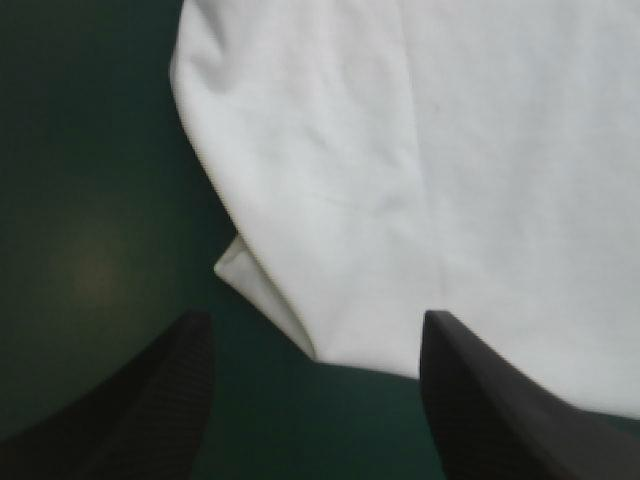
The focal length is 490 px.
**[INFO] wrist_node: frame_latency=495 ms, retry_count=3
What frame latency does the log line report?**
495 ms

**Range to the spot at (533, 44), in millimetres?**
231 millimeters or so.

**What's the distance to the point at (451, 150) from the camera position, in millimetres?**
Estimated at 231 millimeters.

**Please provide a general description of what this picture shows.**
The picture shows a piece of white fabric with a folded edge lying on a dark green surface, with two dark gripper fingers visible at the bottom.

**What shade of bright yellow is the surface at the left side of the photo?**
It is dark green, not yellow.

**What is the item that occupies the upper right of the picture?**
It is a piece of white fabric.

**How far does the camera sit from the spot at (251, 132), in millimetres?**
226 millimeters, roughly.

